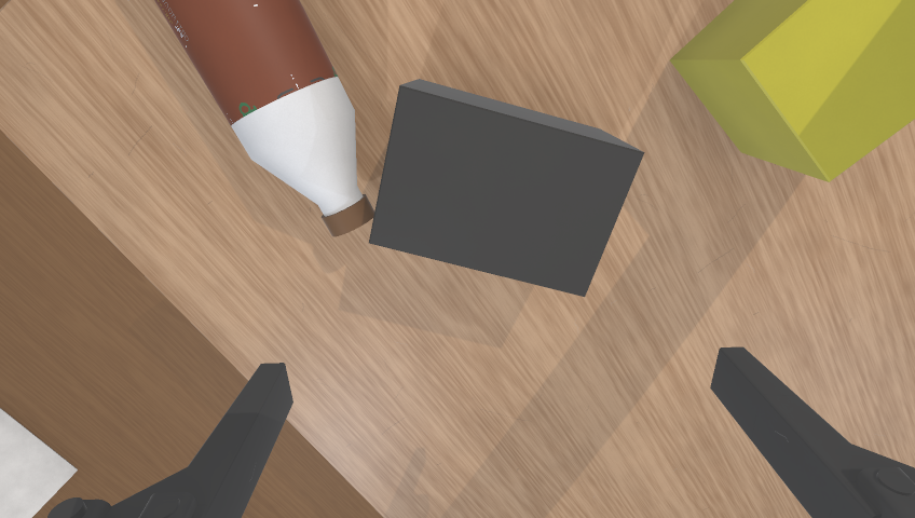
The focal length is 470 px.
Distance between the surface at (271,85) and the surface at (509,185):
0.126 m
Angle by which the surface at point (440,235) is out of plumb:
90°
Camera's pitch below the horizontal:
67°
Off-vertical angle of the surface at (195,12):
80°
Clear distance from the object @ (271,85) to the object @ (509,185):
0.006 m
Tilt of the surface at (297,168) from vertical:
62°
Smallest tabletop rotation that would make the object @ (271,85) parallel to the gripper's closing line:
68°
